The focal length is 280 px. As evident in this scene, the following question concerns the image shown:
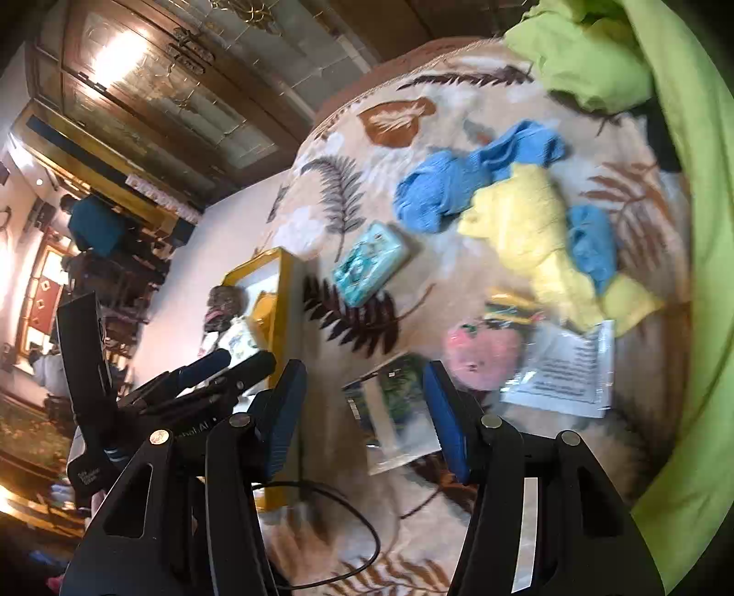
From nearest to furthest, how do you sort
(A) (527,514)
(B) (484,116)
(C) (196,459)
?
(C) (196,459), (A) (527,514), (B) (484,116)

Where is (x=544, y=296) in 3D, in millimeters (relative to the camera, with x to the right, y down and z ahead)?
(119, -2, 160)

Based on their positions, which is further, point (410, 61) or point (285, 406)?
point (410, 61)

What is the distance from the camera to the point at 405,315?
24.8 cm

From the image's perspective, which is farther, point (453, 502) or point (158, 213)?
point (158, 213)

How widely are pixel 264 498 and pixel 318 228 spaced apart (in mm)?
321

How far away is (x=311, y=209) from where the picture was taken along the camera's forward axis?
38.3 cm

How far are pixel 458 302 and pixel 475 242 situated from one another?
0.185 ft

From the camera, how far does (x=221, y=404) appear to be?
0.421 feet

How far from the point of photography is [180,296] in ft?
6.146

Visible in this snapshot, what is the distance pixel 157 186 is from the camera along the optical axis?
1.892 metres

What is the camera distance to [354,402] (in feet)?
0.769

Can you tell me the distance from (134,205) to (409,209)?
2794 millimetres

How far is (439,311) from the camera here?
0.763ft

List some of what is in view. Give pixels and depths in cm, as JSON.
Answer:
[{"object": "green packet", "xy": [394, 408], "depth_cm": 21.0}, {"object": "pink plush", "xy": [481, 352], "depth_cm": 17.6}, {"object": "white leaflet", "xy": [563, 371], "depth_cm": 15.3}]

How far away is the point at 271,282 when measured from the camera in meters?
0.373

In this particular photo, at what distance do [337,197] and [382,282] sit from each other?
0.523ft

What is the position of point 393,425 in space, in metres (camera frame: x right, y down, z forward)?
(0.024, 0.098, 0.205)
